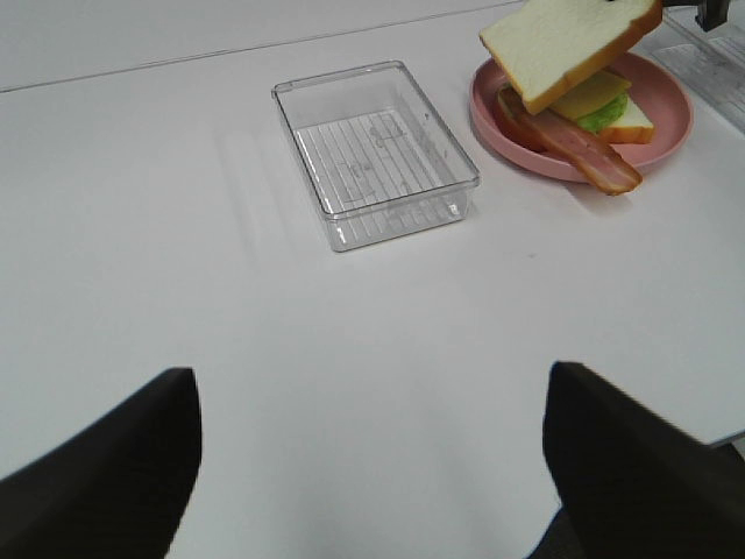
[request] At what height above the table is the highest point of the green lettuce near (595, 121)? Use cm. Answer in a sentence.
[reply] It reaches 3.5 cm.
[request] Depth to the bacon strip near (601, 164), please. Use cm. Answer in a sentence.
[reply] It's roughly 48.7 cm from the lens.
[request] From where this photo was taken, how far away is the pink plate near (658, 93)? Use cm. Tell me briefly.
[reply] Roughly 58.2 cm.
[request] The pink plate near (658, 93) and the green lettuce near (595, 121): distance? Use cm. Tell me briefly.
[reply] Close to 9.9 cm.
